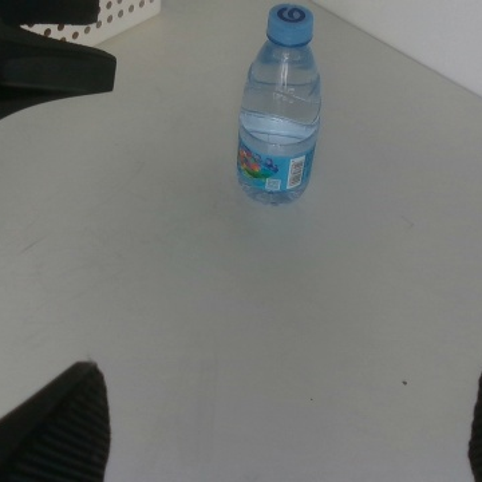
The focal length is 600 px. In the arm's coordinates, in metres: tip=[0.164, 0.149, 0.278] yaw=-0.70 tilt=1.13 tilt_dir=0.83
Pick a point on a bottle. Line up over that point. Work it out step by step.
Bottle: pixel (281, 101)
Going straight down, the gripper lands: below the picture
Offset right in the picture ≈ 0.016 m
Offset up in the picture ≈ 0.321 m
Picture right, in the arm's axes = (cos(yaw), sin(yaw)) = (cos(-0.70), sin(-0.70)) = (0.765, -0.644)
Picture up, in the arm's axes = (-sin(yaw), cos(yaw)) = (0.644, 0.765)
Move = offset right × picture right + offset up × picture up = 0.016 × (0.765, -0.644) + 0.321 × (0.644, 0.765) = (0.219, 0.235) m
New position = tip + move = (0.164, 0.149) + (0.219, 0.235) = (0.383, 0.384) m
Distance to move = √(0.219² + 0.235²) = 0.321 m
Lined up to begin with (within 0.02 m)? 0.321 ≥ 0.02, so no
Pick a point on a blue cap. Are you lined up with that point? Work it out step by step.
Blue cap: pixel (281, 19)
Going straight down, the gripper lands: below the picture
Offset right in the picture ≈ 0.011 m
Offset up in the picture ≈ 0.340 m
Picture right, in the arm's axes = (cos(yaw), sin(yaw)) = (cos(-0.70), sin(-0.70)) = (0.765, -0.644)
Picture up, in the arm's axes = (-sin(yaw), cos(yaw)) = (0.644, 0.765)
Move = offset right × picture right + offset up × picture up = 0.011 × (0.765, -0.644) + 0.340 × (0.644, 0.765) = (0.227, 0.253) m
New position = tip + move = (0.164, 0.149) + (0.227, 0.253) = (0.391, 0.402) m
Distance to move = √(0.227² + 0.253²) = 0.340 m
Lined up (within 0.02 m)? 0.340 ≥ 0.02, so no
